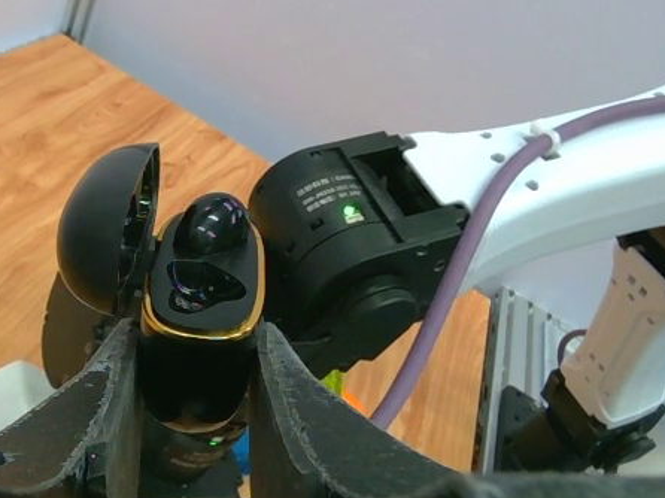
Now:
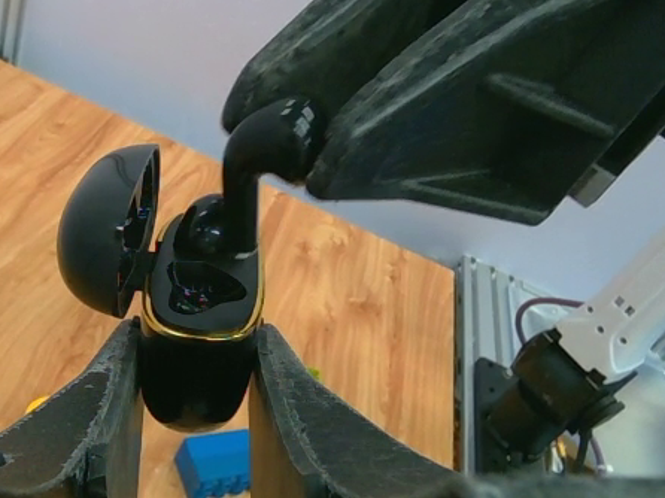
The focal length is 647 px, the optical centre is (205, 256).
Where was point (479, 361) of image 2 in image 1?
[506, 389]
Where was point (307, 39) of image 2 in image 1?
moved
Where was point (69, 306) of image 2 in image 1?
hidden
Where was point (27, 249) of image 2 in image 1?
hidden
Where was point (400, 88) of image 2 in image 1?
moved
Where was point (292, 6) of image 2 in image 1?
[360, 15]
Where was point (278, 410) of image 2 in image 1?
on the gripper
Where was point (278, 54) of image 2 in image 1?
moved
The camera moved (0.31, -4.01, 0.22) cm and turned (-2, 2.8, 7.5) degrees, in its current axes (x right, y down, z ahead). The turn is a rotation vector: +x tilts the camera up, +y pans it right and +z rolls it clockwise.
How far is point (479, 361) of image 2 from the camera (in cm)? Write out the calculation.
In image 1: (506, 389)
Lens distortion: small
With the camera's turn undone = (506, 389) rotated by (2, -2.8, -7.5) degrees = (480, 326)
Disparity in y = 326 − 361 = -35 px
Pixels from centre = 326 − 256 = 70 px
Depth = (focal length × move down − pixels from centre × move ahead) / disparity = (647 × (-4.01) − 70 × 0.22) / (-35) = (-2594.47 − 15.4) / (-35) = -2609.87 / (-35) = 74.6 cm
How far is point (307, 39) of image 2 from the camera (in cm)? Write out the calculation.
In image 1: it moved, so can't triangulate
Depth by eye ≈ 10.7 cm
